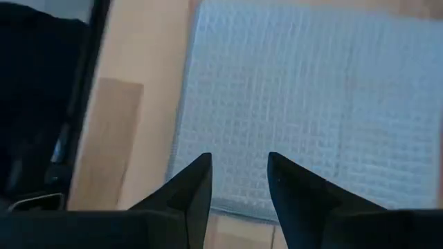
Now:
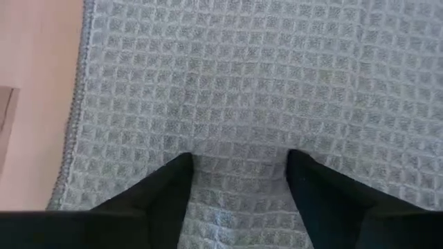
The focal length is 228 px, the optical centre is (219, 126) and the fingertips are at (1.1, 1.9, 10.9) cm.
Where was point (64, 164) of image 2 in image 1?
[174, 142]
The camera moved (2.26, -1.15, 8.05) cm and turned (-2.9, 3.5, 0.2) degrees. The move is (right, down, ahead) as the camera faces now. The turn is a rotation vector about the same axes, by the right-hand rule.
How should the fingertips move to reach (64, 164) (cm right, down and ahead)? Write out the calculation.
In image 1: (174, 142)
Lens distortion: small
With the camera's turn undone = (174, 142) rotated by (2.9, -3.5, -0.2) degrees = (159, 131)
Parallax in x = 159 - 64 = 95 px
Pixels from centre = 159 - 219 = -60 px
Depth = (focal length · move right - pixels from centre · move ahead) / parallax = (228 · 2.26 - (-60) · 8.05) / 95 = (515.28 - (-483)) / 95 = 998.28 / 95 = 10.5 cm
Right of the camera ≈ -7.3 cm
Down from the camera ≈ 1.8 cm
From the fingertips = (right, down, depth) - fingertips = (-7.3, 1.8, 10.5) - (1.1, 1.9, 10.9) = (-8.4, -0.1, -0.4) cm
Between the fingers? no
